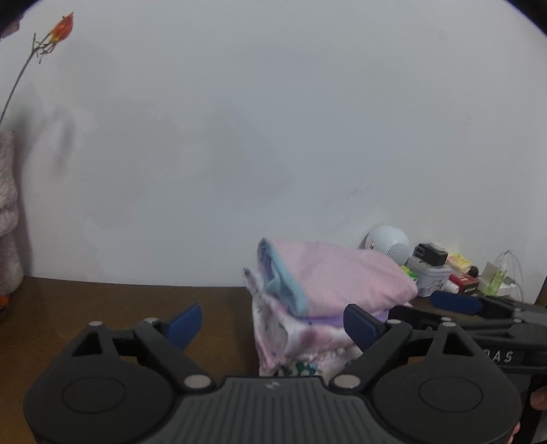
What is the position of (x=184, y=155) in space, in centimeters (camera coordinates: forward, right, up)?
(32.1, -12.3, 12.5)

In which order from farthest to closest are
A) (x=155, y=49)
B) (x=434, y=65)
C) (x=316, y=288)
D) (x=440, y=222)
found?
(x=440, y=222), (x=434, y=65), (x=155, y=49), (x=316, y=288)

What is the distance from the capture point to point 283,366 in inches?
8.36

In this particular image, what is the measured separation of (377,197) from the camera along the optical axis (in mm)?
433

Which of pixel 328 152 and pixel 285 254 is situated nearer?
pixel 285 254

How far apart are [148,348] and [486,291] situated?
0.76 meters

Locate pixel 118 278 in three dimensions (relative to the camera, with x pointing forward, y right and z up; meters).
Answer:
(0.353, -0.250, -0.051)

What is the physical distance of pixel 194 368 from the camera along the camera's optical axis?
6.7 cm

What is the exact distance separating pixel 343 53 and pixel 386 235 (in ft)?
1.04

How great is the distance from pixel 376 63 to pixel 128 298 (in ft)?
1.80

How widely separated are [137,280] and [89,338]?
12.86 inches

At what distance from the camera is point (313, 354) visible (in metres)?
0.21

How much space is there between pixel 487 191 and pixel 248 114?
677mm

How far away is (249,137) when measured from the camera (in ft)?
1.10

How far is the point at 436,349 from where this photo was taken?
69 mm

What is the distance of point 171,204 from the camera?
341mm

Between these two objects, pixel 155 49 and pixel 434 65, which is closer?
pixel 155 49

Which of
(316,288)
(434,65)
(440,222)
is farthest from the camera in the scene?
(440,222)

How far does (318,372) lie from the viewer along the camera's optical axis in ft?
0.71

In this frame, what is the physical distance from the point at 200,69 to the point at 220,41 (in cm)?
5.3

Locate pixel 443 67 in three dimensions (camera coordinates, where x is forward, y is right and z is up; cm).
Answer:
(35.5, 36.6, 38.8)

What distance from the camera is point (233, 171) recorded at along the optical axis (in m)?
0.35

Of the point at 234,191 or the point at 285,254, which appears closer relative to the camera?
the point at 285,254
